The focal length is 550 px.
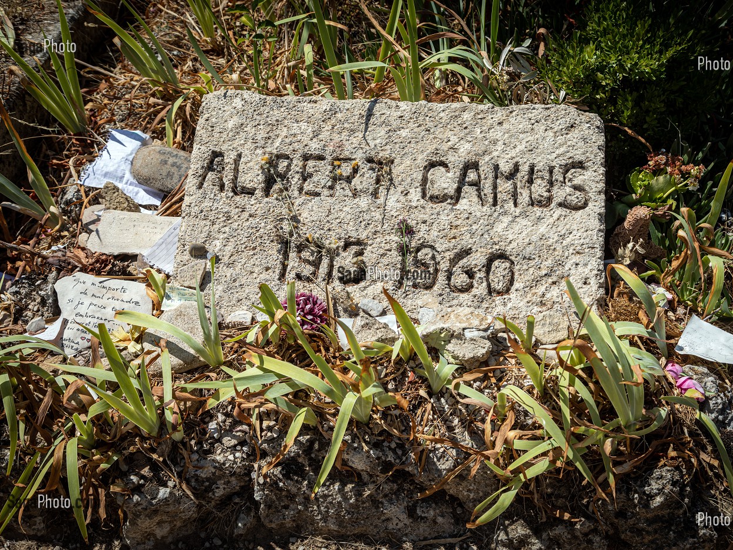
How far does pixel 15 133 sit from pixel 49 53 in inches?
28.8

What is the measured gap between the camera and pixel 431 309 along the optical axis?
2.24 metres

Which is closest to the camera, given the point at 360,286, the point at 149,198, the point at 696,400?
the point at 696,400

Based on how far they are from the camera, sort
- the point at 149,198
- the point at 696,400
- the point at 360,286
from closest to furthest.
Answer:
1. the point at 696,400
2. the point at 360,286
3. the point at 149,198

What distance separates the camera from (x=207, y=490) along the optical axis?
207 centimetres

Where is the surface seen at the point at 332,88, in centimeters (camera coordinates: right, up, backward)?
(-19, 103, -303)

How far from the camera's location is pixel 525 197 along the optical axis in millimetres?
2325

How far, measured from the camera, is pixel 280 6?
3.26 meters

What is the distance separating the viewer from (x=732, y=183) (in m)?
2.56

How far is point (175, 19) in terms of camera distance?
3566mm

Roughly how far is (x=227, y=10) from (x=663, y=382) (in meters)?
3.15

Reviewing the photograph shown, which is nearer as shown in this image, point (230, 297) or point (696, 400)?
point (696, 400)

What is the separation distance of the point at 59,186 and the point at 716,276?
3086 mm

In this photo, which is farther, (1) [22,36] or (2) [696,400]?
(1) [22,36]

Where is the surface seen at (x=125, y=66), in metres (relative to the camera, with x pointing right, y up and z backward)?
(-1.48, 1.28, -3.42)

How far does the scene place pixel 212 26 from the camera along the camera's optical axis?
10.4ft

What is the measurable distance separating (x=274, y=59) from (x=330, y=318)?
1.82 meters

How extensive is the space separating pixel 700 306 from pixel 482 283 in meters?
0.88

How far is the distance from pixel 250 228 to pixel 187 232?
277 millimetres

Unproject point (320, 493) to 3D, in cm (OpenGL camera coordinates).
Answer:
(-17, -81, -203)

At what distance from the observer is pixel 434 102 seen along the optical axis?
102 inches

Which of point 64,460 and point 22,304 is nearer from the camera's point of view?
point 64,460

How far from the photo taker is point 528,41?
2.67 metres
